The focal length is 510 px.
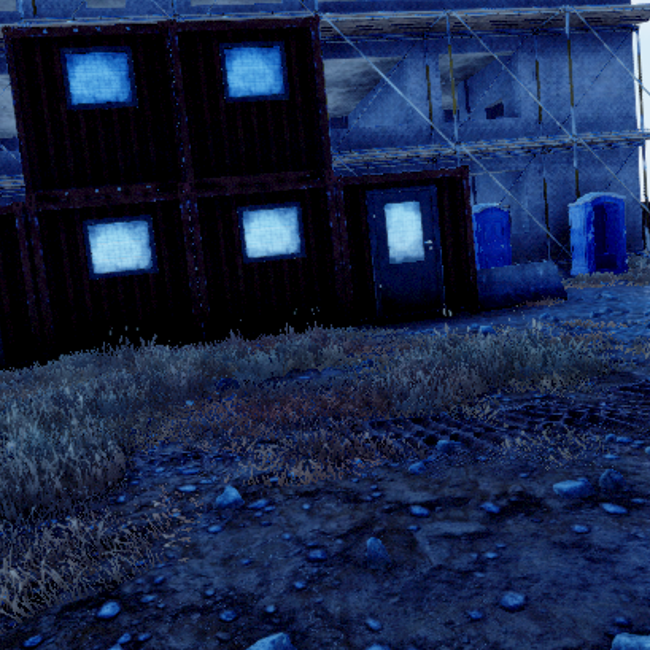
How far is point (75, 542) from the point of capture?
7.48ft

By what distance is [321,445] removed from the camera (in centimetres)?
334

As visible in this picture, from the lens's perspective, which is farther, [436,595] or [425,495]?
[425,495]

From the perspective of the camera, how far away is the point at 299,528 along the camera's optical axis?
7.60ft

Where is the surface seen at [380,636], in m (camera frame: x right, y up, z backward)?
(0.16, -0.96, -1.63)

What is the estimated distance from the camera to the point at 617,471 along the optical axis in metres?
2.68

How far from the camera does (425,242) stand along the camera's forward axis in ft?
29.8

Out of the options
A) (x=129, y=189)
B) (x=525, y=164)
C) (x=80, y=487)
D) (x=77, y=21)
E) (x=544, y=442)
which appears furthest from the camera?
(x=525, y=164)

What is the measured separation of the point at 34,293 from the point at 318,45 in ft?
20.0

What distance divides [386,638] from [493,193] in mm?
21452

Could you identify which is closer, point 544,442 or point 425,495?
point 425,495

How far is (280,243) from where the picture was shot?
8.48 meters

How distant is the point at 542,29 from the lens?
58.6ft

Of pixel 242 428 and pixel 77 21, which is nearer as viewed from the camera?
pixel 242 428

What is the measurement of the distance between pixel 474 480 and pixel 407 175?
7.13 metres

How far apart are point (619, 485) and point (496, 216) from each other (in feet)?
45.0

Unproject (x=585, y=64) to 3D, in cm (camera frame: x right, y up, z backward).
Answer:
(906, 923, -1866)

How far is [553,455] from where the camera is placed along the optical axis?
2932mm

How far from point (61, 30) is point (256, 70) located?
3.05 metres

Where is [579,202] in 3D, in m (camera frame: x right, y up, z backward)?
(7.50, 3.70, -15.96)

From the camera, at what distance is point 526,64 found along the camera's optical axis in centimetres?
1810

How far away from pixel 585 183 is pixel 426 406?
60.5ft

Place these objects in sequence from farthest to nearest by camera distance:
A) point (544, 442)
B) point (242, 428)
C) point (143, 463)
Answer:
point (242, 428)
point (143, 463)
point (544, 442)
